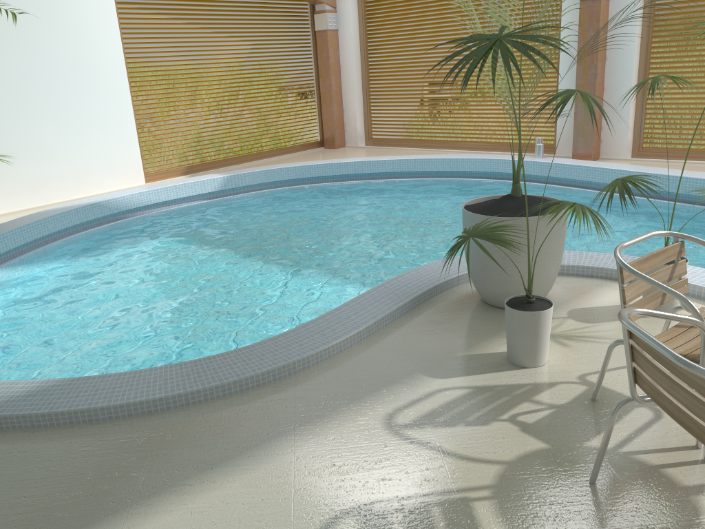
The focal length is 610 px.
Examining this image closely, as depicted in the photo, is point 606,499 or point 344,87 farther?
point 344,87

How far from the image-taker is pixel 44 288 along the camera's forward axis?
5.76m

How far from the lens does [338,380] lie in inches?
126

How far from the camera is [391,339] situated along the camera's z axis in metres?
3.63

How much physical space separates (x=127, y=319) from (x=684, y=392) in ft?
13.5

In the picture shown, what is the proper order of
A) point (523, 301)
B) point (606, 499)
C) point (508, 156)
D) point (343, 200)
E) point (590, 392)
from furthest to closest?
point (508, 156) → point (343, 200) → point (523, 301) → point (590, 392) → point (606, 499)

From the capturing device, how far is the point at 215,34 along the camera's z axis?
15.8 m

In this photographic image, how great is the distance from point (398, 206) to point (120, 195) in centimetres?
376

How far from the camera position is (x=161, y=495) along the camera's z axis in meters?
2.41

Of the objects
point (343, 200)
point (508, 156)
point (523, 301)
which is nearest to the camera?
point (523, 301)

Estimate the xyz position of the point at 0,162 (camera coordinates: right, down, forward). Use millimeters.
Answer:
(-4455, -1285, 7723)

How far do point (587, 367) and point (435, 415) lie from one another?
0.92m

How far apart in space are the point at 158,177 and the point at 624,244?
27.0ft

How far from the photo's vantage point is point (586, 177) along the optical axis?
8.23 metres

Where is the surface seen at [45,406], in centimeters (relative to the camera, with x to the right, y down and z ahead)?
(-149, 69, 297)

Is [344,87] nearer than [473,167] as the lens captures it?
No

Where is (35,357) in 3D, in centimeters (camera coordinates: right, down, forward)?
(-224, 65, 432)

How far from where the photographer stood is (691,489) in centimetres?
226

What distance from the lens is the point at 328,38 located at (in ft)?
37.2

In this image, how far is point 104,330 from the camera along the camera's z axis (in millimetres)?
4706

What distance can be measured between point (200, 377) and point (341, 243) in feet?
11.7

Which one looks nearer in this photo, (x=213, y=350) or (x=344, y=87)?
(x=213, y=350)

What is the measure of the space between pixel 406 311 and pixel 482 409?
1221mm
